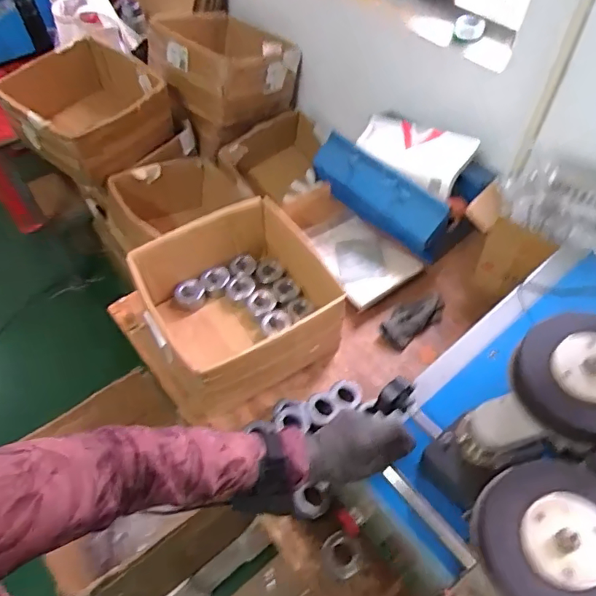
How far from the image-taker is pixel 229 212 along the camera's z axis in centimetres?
100.4

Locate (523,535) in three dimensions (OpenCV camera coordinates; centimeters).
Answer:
(19.5, 20.5, 42.1)

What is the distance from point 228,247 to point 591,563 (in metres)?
0.83

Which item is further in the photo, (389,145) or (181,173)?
(181,173)

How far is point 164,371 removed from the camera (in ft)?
3.24

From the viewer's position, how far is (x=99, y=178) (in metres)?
1.30

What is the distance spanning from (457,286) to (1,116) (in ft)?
4.34

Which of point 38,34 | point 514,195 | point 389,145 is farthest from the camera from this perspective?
point 38,34

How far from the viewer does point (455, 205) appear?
3.299 feet

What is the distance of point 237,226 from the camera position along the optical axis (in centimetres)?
102.6

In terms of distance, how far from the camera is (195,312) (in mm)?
1044

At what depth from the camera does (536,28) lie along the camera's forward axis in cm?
89.4

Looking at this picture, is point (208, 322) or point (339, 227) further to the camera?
point (339, 227)

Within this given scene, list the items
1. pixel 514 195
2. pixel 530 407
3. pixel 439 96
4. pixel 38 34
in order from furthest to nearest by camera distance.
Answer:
pixel 38 34
pixel 439 96
pixel 514 195
pixel 530 407

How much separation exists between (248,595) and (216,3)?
5.649 feet

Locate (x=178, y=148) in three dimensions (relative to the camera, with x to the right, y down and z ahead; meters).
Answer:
(-0.338, -0.425, 1.384)

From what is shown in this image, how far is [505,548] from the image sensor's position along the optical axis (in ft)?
1.42

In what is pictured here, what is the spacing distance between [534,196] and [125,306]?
2.858 ft

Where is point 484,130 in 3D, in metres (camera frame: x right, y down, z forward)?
(0.413, -0.369, 1.077)

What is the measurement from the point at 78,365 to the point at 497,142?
1.68 metres

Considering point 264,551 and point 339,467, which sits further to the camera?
point 264,551

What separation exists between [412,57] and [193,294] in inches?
34.10

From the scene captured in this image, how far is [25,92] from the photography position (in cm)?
135.0
